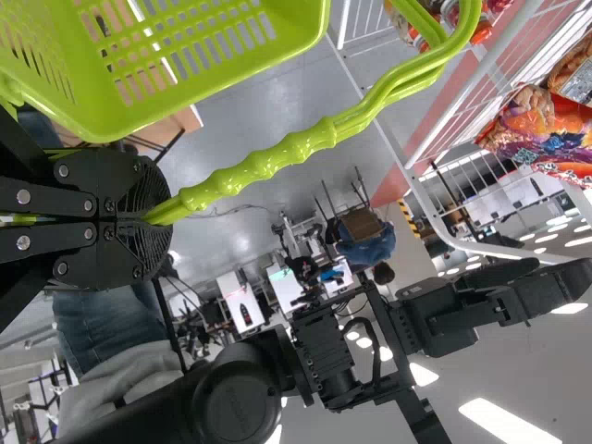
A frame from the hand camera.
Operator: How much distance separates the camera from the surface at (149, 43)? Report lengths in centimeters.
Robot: about 31.2 centimeters
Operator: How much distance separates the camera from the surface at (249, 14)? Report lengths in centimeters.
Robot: about 31.3 centimeters
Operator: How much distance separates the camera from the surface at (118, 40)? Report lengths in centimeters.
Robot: about 30.8 centimeters
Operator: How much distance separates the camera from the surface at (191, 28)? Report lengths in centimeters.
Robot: about 31.3 centimeters
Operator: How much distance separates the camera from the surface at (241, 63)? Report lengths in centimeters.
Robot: about 30.9 centimeters
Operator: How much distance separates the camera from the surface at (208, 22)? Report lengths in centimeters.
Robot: about 31.3 centimeters
